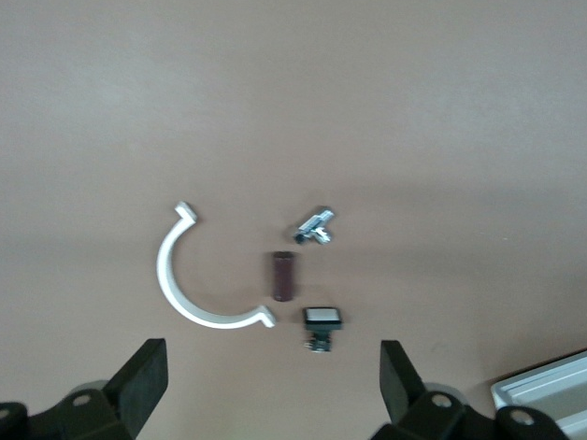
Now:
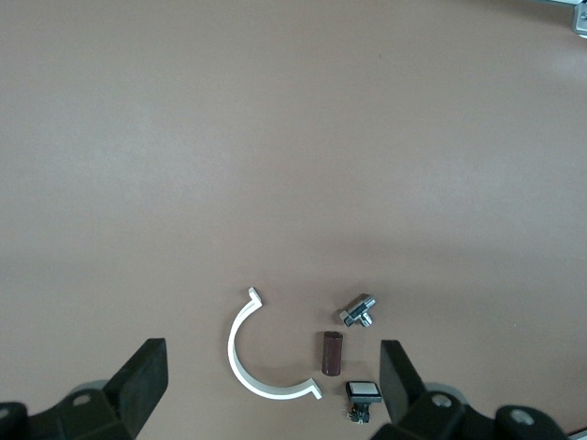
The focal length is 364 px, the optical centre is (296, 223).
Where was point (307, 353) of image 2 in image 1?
[254, 277]
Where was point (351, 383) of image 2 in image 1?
[309, 309]
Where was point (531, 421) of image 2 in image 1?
on the gripper
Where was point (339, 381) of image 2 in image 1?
[295, 307]
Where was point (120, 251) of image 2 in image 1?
[14, 160]
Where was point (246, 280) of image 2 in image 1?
[175, 193]
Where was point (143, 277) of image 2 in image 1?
[48, 192]
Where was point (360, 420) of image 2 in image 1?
[319, 349]
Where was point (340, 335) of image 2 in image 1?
[293, 256]
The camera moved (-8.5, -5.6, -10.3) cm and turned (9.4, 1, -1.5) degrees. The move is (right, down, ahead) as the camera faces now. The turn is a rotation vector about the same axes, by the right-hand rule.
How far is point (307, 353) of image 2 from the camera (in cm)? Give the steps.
Same point in image 1: (254, 277)
Lens distortion: small
Without the rotation = (254, 277) rotated by (-9.4, -1, 1.5) degrees = (244, 339)
Disparity in x = 244 - 307 = -63 px
Pixels from centre = 244 - 296 = -52 px
Depth = (focal length * move right - pixels from centre * move ahead) / disparity = (364 * (-8.5) - (-52) * (-10.3)) / (-63) = (-3094 - 535.6) / (-63) = -3629.6 / (-63) = 57.6 cm
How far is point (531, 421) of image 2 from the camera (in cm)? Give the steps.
Same point in image 1: it moves with the camera, so can't triangulate
Depth by eye ~ 9.4 cm
